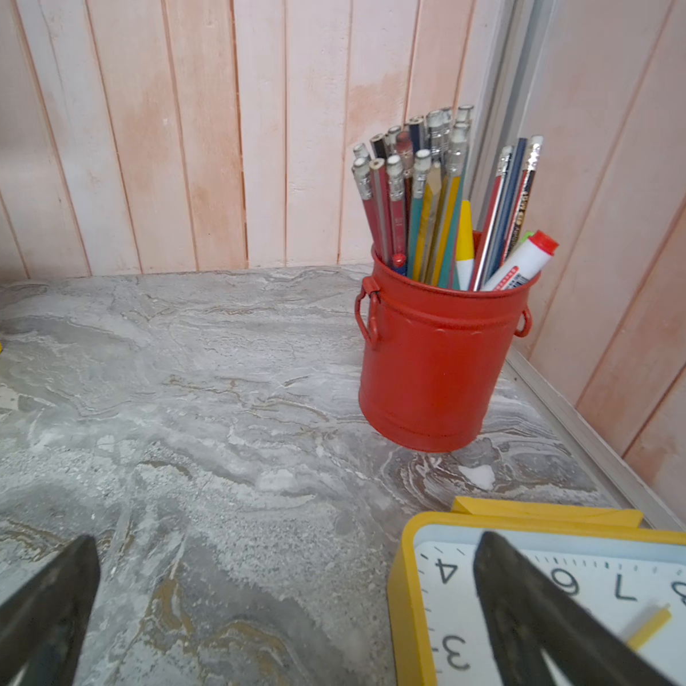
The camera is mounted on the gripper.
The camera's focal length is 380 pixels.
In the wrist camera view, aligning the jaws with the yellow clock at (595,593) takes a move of 13.3 centimeters right and 8.0 centimeters down.
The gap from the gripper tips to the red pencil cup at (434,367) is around 16.5 centimeters.
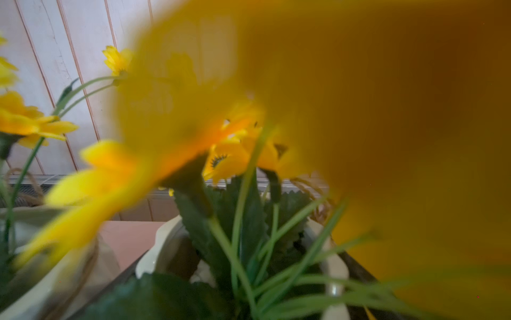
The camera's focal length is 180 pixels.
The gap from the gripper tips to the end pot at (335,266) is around 4.3 centimeters.
